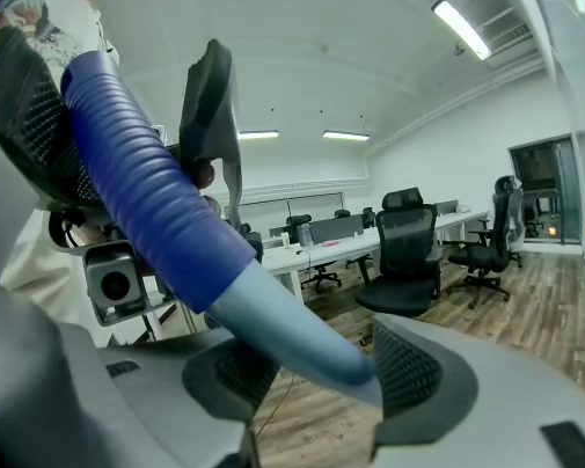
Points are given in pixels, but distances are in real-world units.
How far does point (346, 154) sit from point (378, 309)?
18.447ft

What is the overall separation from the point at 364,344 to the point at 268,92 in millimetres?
4544

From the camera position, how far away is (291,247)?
2.277m

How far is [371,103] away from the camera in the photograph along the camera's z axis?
3.522 m

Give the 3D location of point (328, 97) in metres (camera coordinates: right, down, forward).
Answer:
(0.731, -3.175, 3.389)

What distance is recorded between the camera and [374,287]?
1412mm

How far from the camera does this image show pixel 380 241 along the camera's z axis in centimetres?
161.7

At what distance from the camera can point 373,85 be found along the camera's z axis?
2858 mm

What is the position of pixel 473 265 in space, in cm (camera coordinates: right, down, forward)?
(183.5, 35.2, 122.5)

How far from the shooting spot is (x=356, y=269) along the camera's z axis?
362.9 centimetres

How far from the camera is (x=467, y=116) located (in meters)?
2.124

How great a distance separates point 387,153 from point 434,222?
4.604 m

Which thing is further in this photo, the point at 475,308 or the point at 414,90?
the point at 414,90

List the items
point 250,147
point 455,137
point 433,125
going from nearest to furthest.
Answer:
point 455,137
point 433,125
point 250,147

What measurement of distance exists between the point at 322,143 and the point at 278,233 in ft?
10.738

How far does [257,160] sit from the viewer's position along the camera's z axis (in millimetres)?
4957

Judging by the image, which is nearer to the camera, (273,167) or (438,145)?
(438,145)
